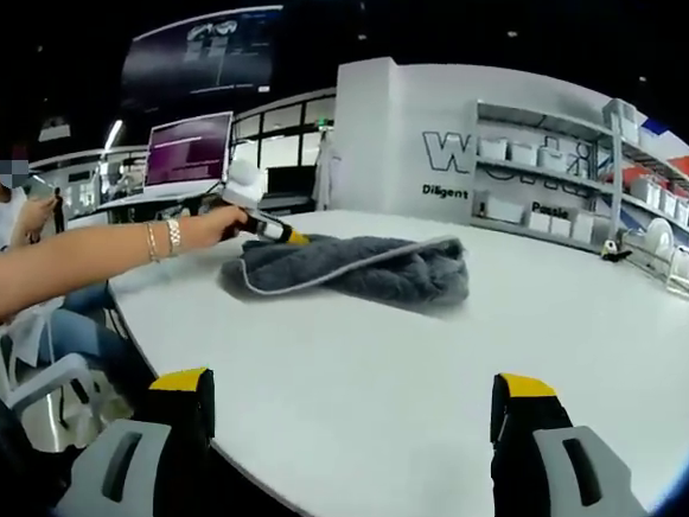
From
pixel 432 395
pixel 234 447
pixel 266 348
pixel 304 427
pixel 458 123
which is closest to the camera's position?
pixel 234 447

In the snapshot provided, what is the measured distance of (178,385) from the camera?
0.077 metres

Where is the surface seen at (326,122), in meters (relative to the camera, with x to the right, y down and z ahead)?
(-0.290, -2.187, 3.611)

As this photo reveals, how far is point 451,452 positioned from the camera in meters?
0.103

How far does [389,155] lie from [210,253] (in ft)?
8.514

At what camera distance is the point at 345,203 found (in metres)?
2.974

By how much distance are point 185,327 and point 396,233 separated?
25.58 inches

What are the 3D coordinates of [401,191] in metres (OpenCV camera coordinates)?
(0.668, -0.790, 2.828)

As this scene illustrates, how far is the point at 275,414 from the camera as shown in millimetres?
133

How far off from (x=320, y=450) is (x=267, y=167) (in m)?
4.754

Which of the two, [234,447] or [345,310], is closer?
[234,447]

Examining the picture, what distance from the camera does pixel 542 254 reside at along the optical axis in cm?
62.5

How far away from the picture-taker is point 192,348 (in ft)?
0.603

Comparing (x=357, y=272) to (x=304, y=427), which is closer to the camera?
(x=304, y=427)

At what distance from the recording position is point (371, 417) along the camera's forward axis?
135 mm

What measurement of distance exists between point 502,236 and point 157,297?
1.079 meters

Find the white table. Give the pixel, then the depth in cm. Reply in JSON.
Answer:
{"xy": [429, 368], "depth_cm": 18.3}

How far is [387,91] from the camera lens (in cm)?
241.0
